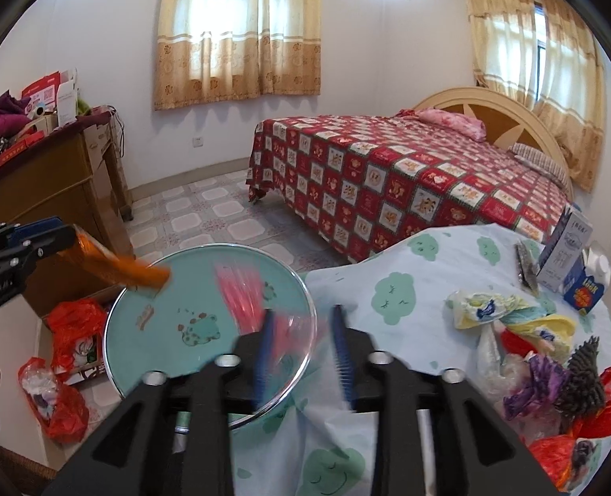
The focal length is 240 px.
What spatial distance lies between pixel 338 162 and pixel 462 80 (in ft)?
7.159

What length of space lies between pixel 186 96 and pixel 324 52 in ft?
4.657

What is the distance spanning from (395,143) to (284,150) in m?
0.536

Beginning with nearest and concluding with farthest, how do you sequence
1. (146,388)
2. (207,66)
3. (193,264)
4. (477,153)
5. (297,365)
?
1. (146,388)
2. (297,365)
3. (193,264)
4. (477,153)
5. (207,66)

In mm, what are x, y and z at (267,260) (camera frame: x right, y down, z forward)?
(-45, 15, 285)

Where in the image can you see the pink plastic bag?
(244,298)

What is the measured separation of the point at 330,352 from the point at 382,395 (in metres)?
0.135

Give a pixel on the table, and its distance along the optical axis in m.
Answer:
(383, 271), 0.259 m

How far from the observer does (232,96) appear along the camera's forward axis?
1.644 meters

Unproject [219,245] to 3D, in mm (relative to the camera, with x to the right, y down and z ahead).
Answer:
(-107, -3, 291)

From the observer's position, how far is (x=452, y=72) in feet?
5.522

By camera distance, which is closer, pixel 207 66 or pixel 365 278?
pixel 365 278

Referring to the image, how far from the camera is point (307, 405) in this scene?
6.43 inches

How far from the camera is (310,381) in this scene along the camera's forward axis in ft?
0.594

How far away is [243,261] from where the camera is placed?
299 mm

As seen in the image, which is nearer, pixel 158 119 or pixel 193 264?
pixel 193 264

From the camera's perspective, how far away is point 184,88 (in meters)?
1.393

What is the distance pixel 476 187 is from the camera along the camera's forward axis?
1.719ft

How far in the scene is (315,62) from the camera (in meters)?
1.846
